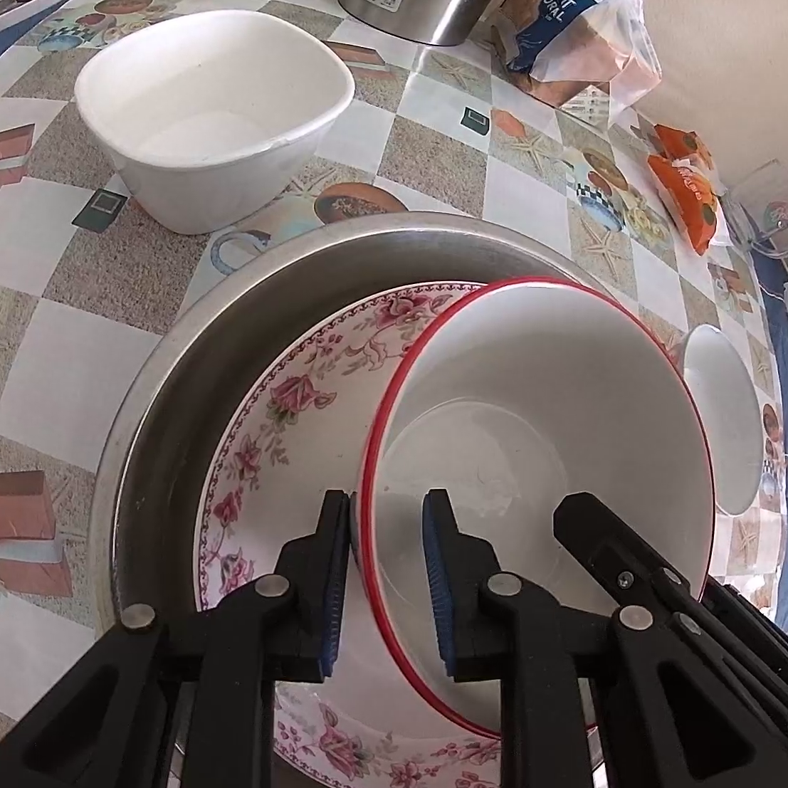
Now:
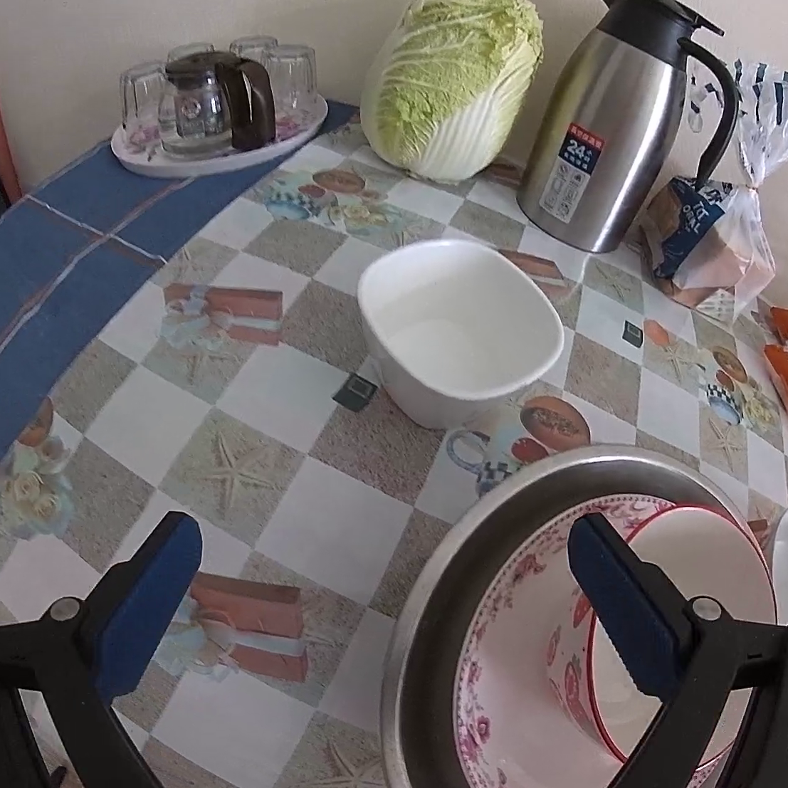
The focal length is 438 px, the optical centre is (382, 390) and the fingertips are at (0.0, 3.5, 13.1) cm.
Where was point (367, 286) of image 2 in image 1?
[98, 74]
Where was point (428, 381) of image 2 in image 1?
[162, 160]
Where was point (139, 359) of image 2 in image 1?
out of view
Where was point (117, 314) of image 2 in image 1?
out of view
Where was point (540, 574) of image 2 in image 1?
[326, 410]
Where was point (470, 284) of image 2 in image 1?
[246, 59]
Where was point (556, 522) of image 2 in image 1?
[333, 321]
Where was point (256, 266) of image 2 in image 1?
[13, 107]
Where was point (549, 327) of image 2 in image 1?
[330, 80]
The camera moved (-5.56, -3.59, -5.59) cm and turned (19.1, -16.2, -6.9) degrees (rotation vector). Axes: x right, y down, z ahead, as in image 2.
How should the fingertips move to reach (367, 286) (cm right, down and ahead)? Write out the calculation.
Same point in image 1: (98, 74)
Lens distortion: too large to triangulate
Depth ≈ 23.4 cm
Right of the camera = (x − centre x) × depth ÷ focal length = (367 − 382) × 23.4 ÷ 438 = -0.8 cm
Down from the camera = (y − centre y) × depth ÷ focal length = (286 − 390) × 23.4 ÷ 438 = -5.6 cm
Offset = (right, down, depth) − fingertips = (-0.8, -5.6, 23.4) − (0.0, 3.5, 13.1) = (-0.8, -9.1, 10.3) cm
Between the fingers? no
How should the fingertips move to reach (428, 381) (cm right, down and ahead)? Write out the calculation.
Same point in image 1: (162, 160)
Lens distortion: too large to triangulate
Depth ≈ 20.3 cm
Right of the camera = (x − centre x) × depth ÷ focal length = (428 − 382) × 20.3 ÷ 438 = 2.1 cm
Down from the camera = (y − centre y) × depth ÷ focal length = (381 − 390) × 20.3 ÷ 438 = -0.4 cm
Offset = (right, down, depth) − fingertips = (2.1, -0.4, 20.3) − (0.0, 3.5, 13.1) = (2.1, -3.9, 7.2) cm
Between the fingers? no
